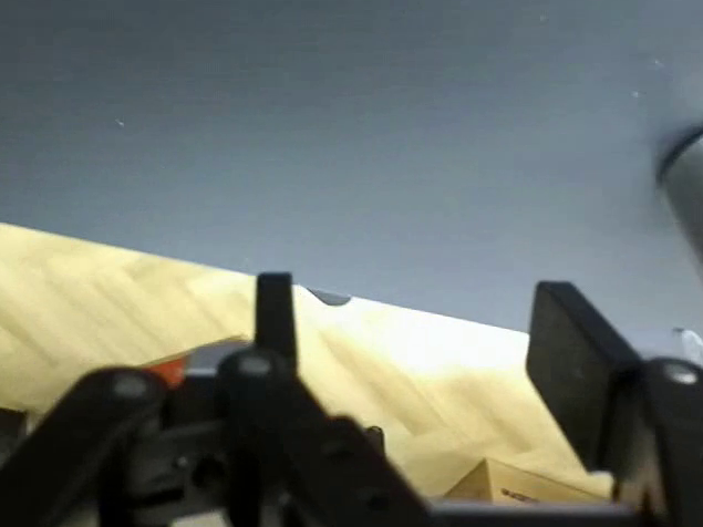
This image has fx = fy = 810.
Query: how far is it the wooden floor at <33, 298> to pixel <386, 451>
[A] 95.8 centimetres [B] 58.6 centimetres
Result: [A] 95.8 centimetres
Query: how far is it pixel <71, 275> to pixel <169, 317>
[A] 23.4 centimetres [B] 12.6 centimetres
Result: [A] 23.4 centimetres
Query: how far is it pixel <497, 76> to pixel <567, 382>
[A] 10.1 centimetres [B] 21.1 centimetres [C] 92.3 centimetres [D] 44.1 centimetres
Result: [D] 44.1 centimetres
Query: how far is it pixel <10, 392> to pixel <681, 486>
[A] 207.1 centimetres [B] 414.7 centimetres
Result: [A] 207.1 centimetres
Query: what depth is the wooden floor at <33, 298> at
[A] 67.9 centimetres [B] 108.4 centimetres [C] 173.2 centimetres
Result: [C] 173.2 centimetres
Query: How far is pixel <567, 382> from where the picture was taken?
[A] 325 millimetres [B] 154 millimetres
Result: [B] 154 millimetres
